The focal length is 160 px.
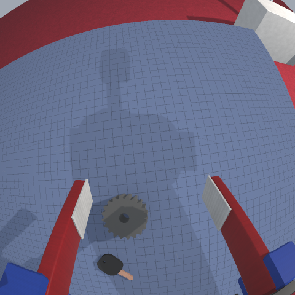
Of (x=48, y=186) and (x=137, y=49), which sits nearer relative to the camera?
(x=48, y=186)

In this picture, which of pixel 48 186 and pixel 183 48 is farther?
pixel 183 48

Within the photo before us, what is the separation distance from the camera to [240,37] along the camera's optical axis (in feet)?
0.661

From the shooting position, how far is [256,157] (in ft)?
0.533

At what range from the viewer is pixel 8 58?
4.461 feet

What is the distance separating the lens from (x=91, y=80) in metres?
0.185

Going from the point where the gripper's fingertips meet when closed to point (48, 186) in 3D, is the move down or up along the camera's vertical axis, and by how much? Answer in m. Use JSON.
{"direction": "down", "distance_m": 0.019}

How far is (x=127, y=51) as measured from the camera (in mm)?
193

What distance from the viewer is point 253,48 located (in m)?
0.197

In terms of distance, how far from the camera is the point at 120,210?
13.6 cm

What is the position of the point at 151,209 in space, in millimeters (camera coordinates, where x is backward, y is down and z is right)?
(-155, 65, 5)

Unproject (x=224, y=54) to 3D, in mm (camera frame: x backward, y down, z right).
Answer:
(-192, -143, 120)

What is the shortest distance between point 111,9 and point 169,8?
2.418 ft

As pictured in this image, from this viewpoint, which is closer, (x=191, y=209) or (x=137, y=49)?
(x=191, y=209)

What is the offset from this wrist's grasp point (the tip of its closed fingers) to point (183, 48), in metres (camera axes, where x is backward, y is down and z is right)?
(-0.089, -0.174, 0.052)

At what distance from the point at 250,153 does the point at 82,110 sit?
21.3 centimetres

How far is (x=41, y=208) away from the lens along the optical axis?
15.5cm

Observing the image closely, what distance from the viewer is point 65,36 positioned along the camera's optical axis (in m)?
1.343

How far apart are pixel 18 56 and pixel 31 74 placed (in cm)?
221.5

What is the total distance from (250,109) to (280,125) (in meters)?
0.060

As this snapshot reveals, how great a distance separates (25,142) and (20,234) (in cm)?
13.5

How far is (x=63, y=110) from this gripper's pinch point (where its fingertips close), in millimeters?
154

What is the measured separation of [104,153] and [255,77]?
0.243 meters

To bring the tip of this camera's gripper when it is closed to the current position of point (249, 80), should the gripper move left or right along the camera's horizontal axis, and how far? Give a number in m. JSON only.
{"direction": "right", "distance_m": 0.150}

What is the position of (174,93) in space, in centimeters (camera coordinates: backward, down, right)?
(-17.9, -6.4, 3.2)
